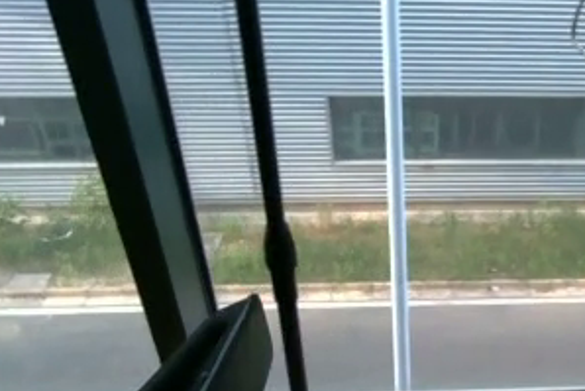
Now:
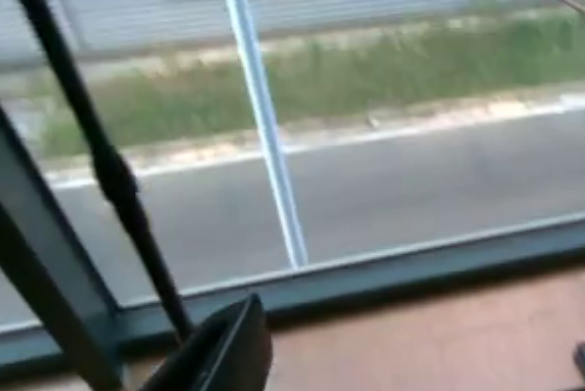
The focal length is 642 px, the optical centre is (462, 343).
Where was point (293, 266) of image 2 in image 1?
[396, 390]
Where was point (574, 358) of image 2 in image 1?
out of view
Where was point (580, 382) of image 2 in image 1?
out of view
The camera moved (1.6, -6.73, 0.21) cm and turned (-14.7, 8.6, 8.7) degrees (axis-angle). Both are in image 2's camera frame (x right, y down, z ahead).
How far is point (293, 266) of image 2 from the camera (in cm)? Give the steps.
In image 1: (396, 390)
Lens distortion: small
Without the rotation = (396, 390) rotated by (14.7, -8.6, -8.7) degrees = (290, 241)
Shift in y = 241 - 266 = -25 px
Pixels from centre = 241 - 343 = -102 px
Depth = (focal length × move down - pixels from centre × move ahead) / shift = (642 × (-6.73) - (-102) × 0.21) / (-25) = (-4320.66 - (-21.42)) / (-25) = -4299.24 / (-25) = 172.0 cm
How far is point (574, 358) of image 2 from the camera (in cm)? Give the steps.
In image 1: out of view, so can't triangulate
Depth ≈ 158.5 cm
